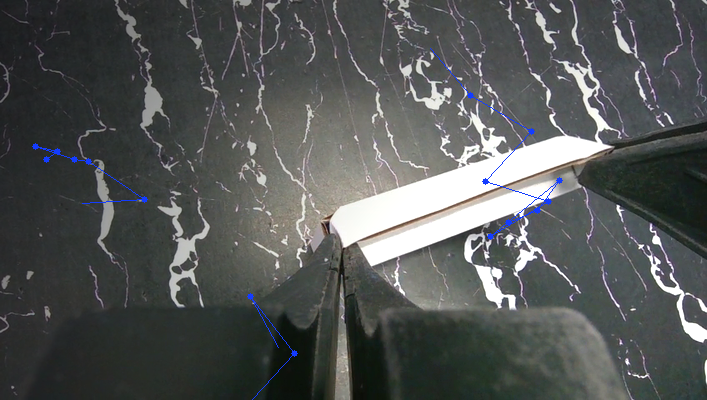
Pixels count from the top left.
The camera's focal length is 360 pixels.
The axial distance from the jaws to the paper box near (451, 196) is 0.017 metres.
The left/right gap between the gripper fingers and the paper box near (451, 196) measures 0.046 metres to the right.
